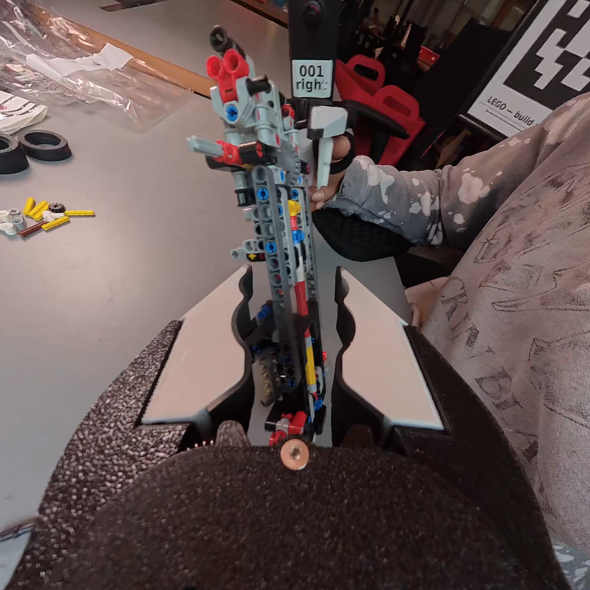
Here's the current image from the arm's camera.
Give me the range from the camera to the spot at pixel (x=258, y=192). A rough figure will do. About 11 cm from the camera.
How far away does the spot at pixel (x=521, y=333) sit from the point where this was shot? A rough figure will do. About 21 cm from the camera.
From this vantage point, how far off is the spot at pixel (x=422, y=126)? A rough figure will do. It's about 89 cm away.
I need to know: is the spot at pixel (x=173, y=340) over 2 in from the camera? yes
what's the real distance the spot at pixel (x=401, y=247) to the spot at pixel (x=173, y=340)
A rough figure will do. Somewhere around 40 cm.
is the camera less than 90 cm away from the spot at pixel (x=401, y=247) yes
